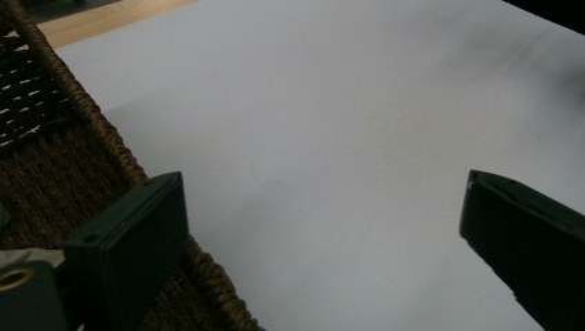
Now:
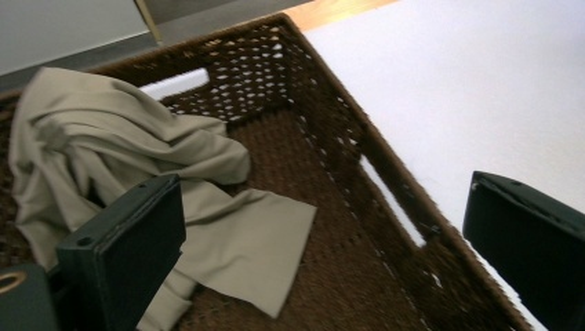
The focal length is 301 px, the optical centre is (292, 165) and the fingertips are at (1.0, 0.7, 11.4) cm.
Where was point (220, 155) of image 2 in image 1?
out of view
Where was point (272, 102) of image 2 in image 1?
[56, 118]
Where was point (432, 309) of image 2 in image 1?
out of view
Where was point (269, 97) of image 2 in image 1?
[41, 111]
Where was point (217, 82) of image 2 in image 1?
out of view
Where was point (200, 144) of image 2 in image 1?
out of view
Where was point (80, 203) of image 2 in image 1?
out of view
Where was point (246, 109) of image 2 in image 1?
[6, 133]
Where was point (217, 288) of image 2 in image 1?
out of view
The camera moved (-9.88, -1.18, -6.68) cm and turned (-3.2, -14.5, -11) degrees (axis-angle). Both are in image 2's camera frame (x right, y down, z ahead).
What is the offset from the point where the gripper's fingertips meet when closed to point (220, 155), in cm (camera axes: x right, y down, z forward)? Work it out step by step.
Match in image 1: out of view, so can't triangulate
Depth ≈ 27.3 cm
Right of the camera = (x - centre x) × depth / focal length = (220 - 292) × 27.3 / 301 = -6.5 cm
Down from the camera = (y - centre y) × depth / focal length = (155 - 165) × 27.3 / 301 = -0.9 cm
Offset = (right, down, depth) - fingertips = (-6.5, -0.9, 27.3) - (1.0, 0.7, 11.4) = (-7.5, -1.6, 15.9) cm
Would the fingertips close on that exact spot? no
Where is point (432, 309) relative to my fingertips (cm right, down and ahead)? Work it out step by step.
Match in image 1: out of view, so can't triangulate
Depth ≈ 22.7 cm
Right of the camera ≈ 10.7 cm
Down from the camera ≈ 11.0 cm
Offset = (right, down, depth) - fingertips = (10.7, 11.0, 22.7) - (1.0, 0.7, 11.4) = (9.7, 10.3, 11.3) cm
Would the fingertips close on that exact spot? no
